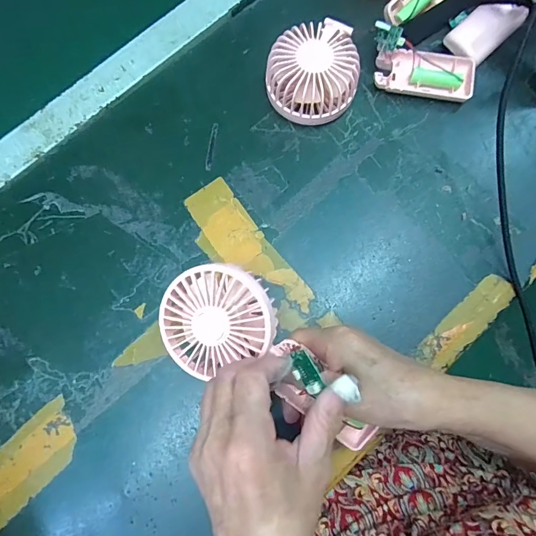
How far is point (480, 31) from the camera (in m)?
0.370
